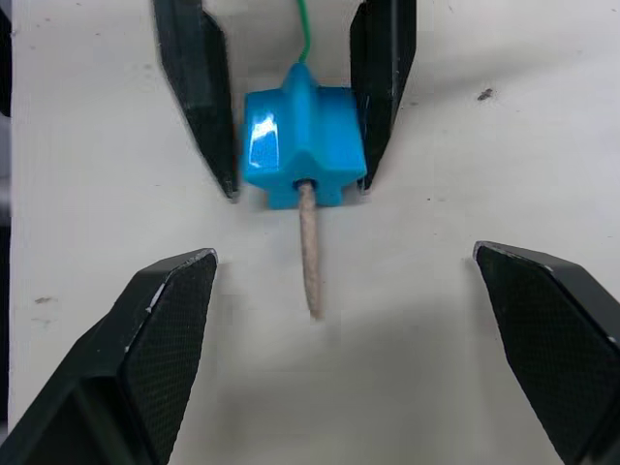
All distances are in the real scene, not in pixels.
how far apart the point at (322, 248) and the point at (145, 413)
Approximately 0.064 metres.
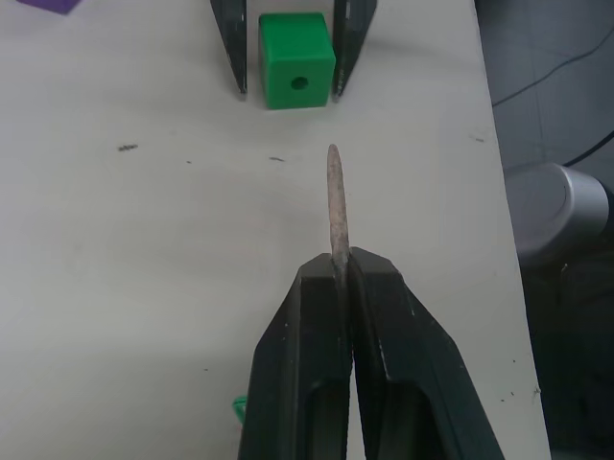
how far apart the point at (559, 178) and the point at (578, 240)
Approximately 0.052 metres.
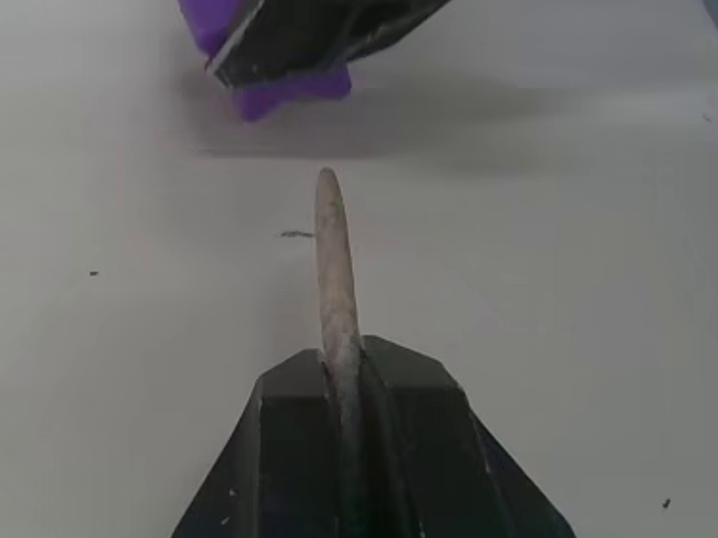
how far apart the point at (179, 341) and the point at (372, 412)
Approximately 0.046 metres.
